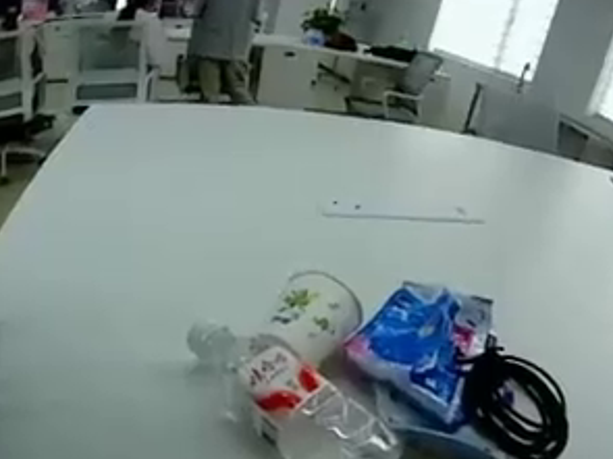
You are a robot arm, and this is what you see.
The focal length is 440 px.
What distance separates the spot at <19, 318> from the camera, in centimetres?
35.1

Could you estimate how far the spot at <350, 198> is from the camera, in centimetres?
67.6

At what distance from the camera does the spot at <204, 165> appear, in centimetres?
71.2

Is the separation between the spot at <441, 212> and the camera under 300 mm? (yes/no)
no

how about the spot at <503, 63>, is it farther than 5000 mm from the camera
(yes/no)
no

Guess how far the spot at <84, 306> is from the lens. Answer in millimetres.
380

